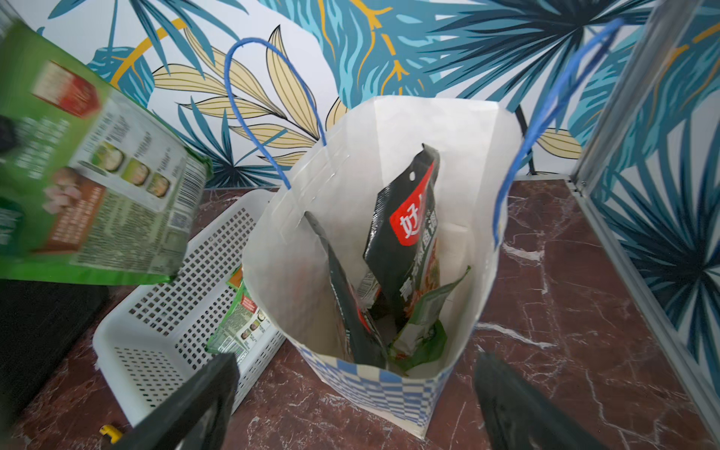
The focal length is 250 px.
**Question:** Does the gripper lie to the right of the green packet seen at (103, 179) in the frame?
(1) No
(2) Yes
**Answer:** (2)

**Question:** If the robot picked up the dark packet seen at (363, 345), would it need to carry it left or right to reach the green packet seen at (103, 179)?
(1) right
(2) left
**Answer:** (2)

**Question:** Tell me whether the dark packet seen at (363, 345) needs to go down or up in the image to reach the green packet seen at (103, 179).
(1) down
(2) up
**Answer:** (2)

